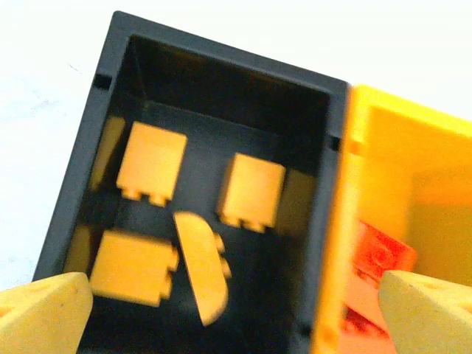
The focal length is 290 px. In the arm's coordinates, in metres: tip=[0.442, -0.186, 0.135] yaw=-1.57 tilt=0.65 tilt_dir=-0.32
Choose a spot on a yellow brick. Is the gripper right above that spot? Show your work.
Yellow brick: pixel (133, 265)
Where the gripper would land: (202, 259)
Offset right in the picture ≈ -0.038 m
Offset up in the picture ≈ -0.002 m
Picture right, in the arm's axes = (cos(yaw), sin(yaw)) = (cos(-1.57), sin(-1.57)) = (0.001, -1.000)
Picture up, in the arm's axes = (-sin(yaw), cos(yaw)) = (1.000, 0.001)
Move = offset right × picture right + offset up × picture up = -0.038 × (0.001, -1.000) + (-0.002) × (1.000, 0.001) = (-0.002, 0.038) m
Target = tip + move = (0.442, -0.186) + (-0.002, 0.038) = (0.440, -0.148) m
Distance to move = √((-0.002)² + 0.038²) = 0.038 m
Lined up (within 0.02 m)? 0.038 ≥ 0.02, so no
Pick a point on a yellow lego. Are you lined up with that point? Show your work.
Yellow lego: pixel (153, 158)
Where the gripper would land: (202, 259)
Offset right in the picture ≈ -0.030 m
Offset up in the picture ≈ 0.058 m
Picture right, in the arm's axes = (cos(yaw), sin(yaw)) = (cos(-1.57), sin(-1.57)) = (0.001, -1.000)
Picture up, in the arm's axes = (-sin(yaw), cos(yaw)) = (1.000, 0.001)
Move = offset right × picture right + offset up × picture up = -0.030 × (0.001, -1.000) + 0.058 × (1.000, 0.001) = (0.058, 0.030) m
Target = tip + move = (0.442, -0.186) + (0.058, 0.030) = (0.500, -0.156) m
Distance to move = √(0.058² + 0.030²) = 0.065 m
Lined up (within 0.02 m)? 0.065 ≥ 0.02, so no
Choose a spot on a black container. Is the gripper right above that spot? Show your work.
Black container: pixel (234, 101)
Where the gripper would land: (202, 259)
Offset right in the picture ≈ 0.018 m
Offset up in the picture ≈ 0.095 m
Picture right, in the arm's axes = (cos(yaw), sin(yaw)) = (cos(-1.57), sin(-1.57)) = (0.001, -1.000)
Picture up, in the arm's axes = (-sin(yaw), cos(yaw)) = (1.000, 0.001)
Move = offset right × picture right + offset up × picture up = 0.018 × (0.001, -1.000) + 0.095 × (1.000, 0.001) = (0.095, -0.018) m
Target = tip + move = (0.442, -0.186) + (0.095, -0.018) = (0.537, -0.204) m
Distance to move = √(0.095² + (-0.018)²) = 0.097 m
Lined up (within 0.02 m)? 0.097 ≥ 0.02, so no
